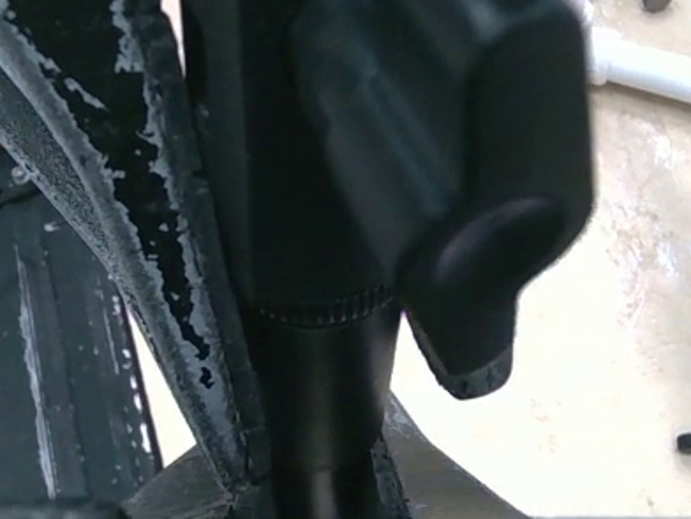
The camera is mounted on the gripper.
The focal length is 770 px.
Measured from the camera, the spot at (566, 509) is 38.5 cm away.
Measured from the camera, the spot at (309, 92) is 5.7 cm away.
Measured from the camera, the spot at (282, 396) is 9.3 cm away.
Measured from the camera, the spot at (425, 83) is 5.2 cm away.
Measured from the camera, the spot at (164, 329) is 7.4 cm away.
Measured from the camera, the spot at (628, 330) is 41.9 cm away.
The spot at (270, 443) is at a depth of 9.9 cm.
